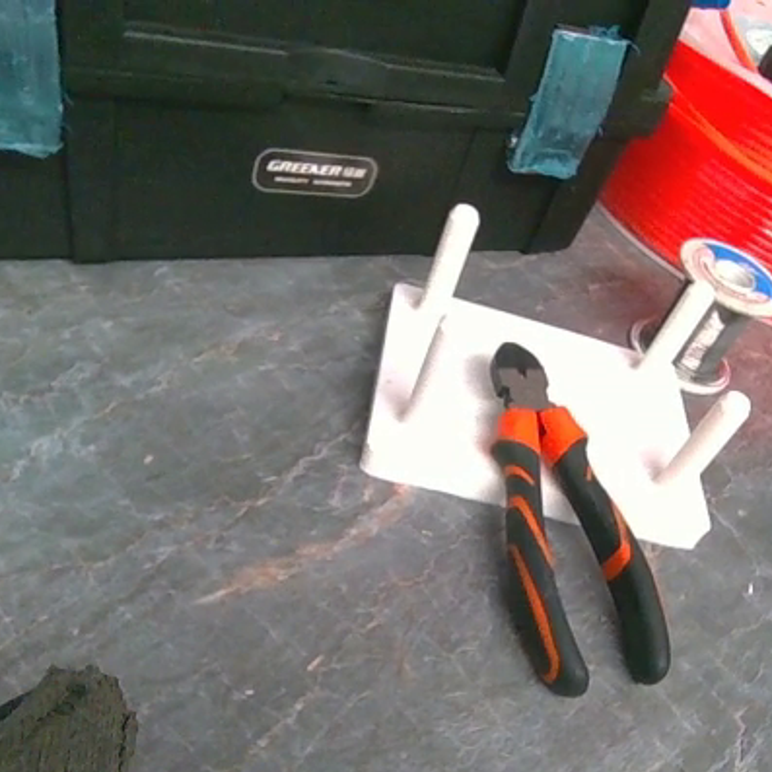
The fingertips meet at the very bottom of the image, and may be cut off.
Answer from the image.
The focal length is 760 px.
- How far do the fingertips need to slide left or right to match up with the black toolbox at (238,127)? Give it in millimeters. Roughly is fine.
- left: 114 mm
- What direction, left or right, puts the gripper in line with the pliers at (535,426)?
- right
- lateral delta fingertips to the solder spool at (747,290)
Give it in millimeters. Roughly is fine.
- right: 136 mm
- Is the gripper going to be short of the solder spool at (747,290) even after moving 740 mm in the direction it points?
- no
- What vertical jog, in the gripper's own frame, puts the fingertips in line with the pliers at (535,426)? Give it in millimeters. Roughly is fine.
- down: 52 mm
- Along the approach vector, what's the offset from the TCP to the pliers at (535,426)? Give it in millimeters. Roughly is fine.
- 235 mm
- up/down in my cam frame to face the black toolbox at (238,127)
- up
